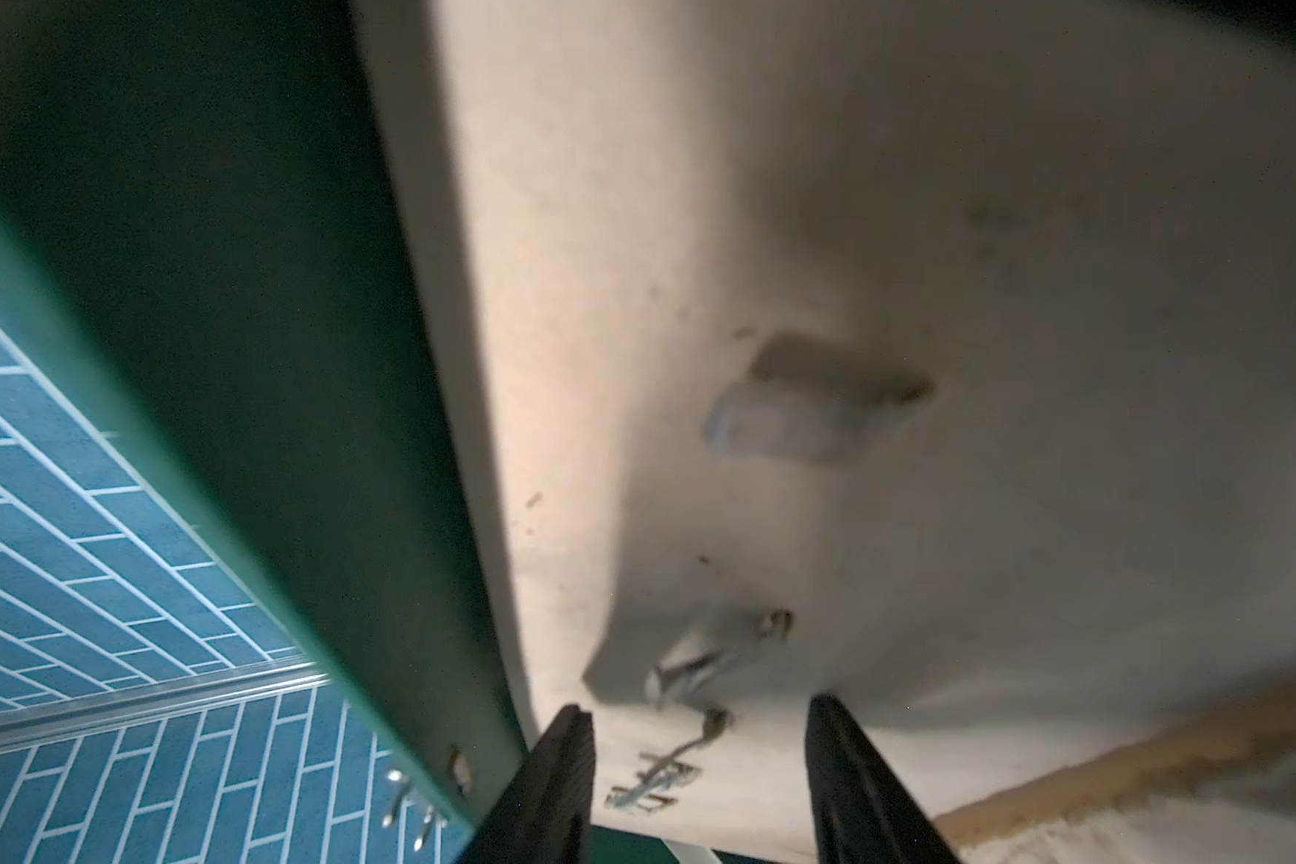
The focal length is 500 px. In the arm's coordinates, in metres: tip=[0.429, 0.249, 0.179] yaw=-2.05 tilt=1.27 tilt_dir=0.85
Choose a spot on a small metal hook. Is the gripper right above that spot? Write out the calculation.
Small metal hook: at (699, 658)
Spot straight below the gripper: (689, 721)
Gap right in the image ≈ 0.005 m
Gap up in the image ≈ 0.016 m
Image right, in the arm's axes = (cos(yaw), sin(yaw)) = (cos(-2.05), sin(-2.05)) = (-0.461, -0.887)
Image up, in the arm's axes = (-sin(yaw), cos(yaw)) = (0.887, -0.461)
Move = gap right × image right + gap up × image up = 0.005 × (-0.461, -0.887) + 0.016 × (0.887, -0.461) = (0.012, -0.012) m
Target = tip + move = (0.429, 0.249) + (0.012, -0.012) = (0.441, 0.237) m
Distance to move = √(0.012² + (-0.012)²) = 0.017 m
Lined up (within 0.02 m)? 0.017 < 0.02, so yes
